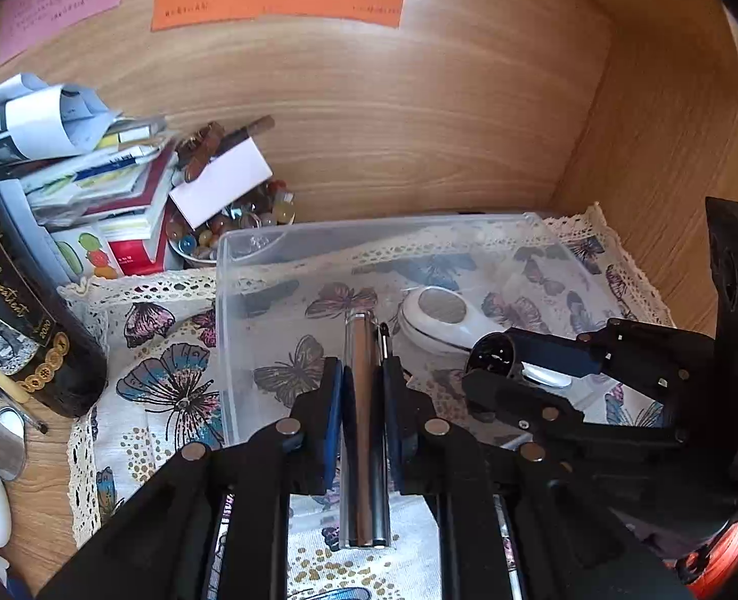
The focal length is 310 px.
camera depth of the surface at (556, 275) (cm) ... 30.5
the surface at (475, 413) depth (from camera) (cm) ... 19.4
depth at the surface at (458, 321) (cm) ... 19.8
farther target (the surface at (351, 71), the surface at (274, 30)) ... surface at (351, 71)
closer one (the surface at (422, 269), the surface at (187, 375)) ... surface at (187, 375)
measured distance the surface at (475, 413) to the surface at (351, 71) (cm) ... 29.0
